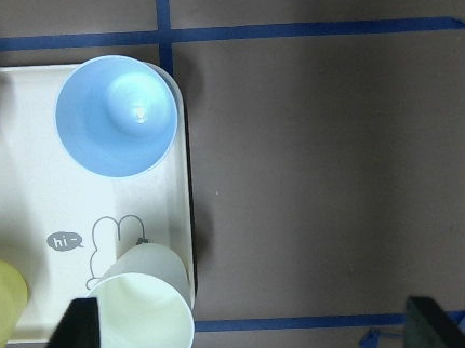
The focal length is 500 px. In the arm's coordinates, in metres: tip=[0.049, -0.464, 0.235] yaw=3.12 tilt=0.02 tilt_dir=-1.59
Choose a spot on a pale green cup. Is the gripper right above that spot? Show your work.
Pale green cup: at (145, 326)
Spot straight below the gripper: (236, 172)
Offset right in the picture ≈ -0.074 m
Offset up in the picture ≈ -0.115 m
Picture right, in the arm's axes = (cos(yaw), sin(yaw)) = (cos(3.12), sin(3.12)) = (-1.000, 0.022)
Picture up, in the arm's axes = (-sin(yaw), cos(yaw)) = (-0.022, -1.000)
Move = offset right × picture right + offset up × picture up = -0.074 × (-1.000, 0.022) + (-0.115) × (-0.022, -1.000) = (0.077, 0.113) m
Target = tip + move = (0.049, -0.464) + (0.077, 0.113) = (0.126, -0.351) m
Length of the move = √(0.077² + 0.113²) = 0.137 m
Lined up (within 0.02 m)? 0.137 ≥ 0.02, so no
